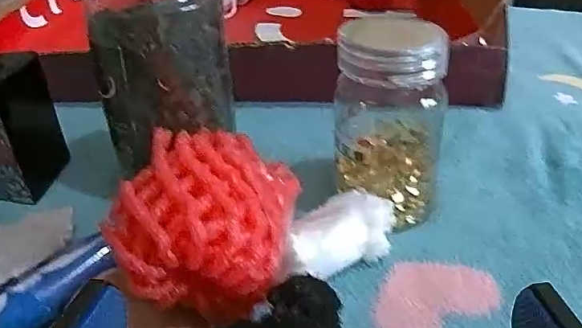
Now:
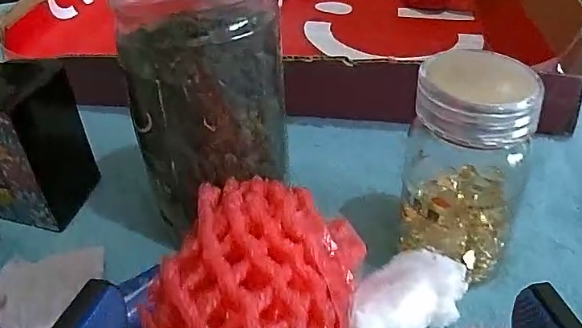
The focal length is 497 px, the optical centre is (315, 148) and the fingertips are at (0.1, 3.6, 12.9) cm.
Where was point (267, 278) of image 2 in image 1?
[209, 189]
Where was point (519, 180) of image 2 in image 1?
[437, 125]
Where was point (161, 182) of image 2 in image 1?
[124, 143]
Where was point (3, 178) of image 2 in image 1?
out of view
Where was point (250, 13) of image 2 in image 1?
out of view
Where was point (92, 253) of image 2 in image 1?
[62, 213]
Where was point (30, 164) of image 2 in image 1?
[8, 138]
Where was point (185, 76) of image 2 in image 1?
[142, 44]
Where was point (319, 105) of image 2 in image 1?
[266, 90]
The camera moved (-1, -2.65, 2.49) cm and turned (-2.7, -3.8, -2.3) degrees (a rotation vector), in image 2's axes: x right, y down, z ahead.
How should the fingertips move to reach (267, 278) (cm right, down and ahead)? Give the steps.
Same point in image 1: (209, 189)
Lens distortion: small
With the camera's turn undone = (209, 189) rotated by (2.7, 3.8, 2.3) degrees = (242, 162)
Parallax in y = 162 − 278 = -116 px
Pixels from centre = 162 − 148 = 14 px
Depth = (focal length × move down − pixels from centre × move ahead) / parallax = (497 × (-2.65) − 14 × 2.49) / (-116) = (-1317.05 − 34.86) / (-116) = -1351.91 / (-116) = 11.7 cm
Right of the camera = (x − centre x) × depth / focal length = (267 − 315) × 11.7 / 497 = -1.1 cm
Down from the camera = (y − centre y) × depth / focal length = (278 − 148) × 11.7 / 497 = 3.1 cm
From the fingertips = (right, down, depth) − fingertips = (-1.1, 3.1, 11.7) − (0.1, 3.6, 12.9) = (-1.2, -0.5, -1.2) cm
Would closing now pinch that exact spot? yes
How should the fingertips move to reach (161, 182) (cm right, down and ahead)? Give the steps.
Same point in image 1: (124, 143)
Lens distortion: small
With the camera's turn undone = (124, 143) rotated by (2.7, 3.8, 2.3) degrees = (161, 113)
Parallax in y = 113 − 182 = -69 px
Pixels from centre = 113 − 148 = -35 px
Depth = (focal length × move down − pixels from centre × move ahead) / parallax = (497 × (-2.65) − (-35) × 2.49) / (-69) = (-1317.05 − (-87.15)) / (-69) = -1229.9 / (-69) = 17.8 cm
Right of the camera ≈ -5.7 cm
Down from the camera ≈ 1.3 cm
From the fingertips = (right, down, depth) − fingertips = (-5.7, 1.3, 17.8) − (0.1, 3.6, 12.9) = (-5.8, -2.3, 4.9) cm
Would closing now pinch that exact spot? no
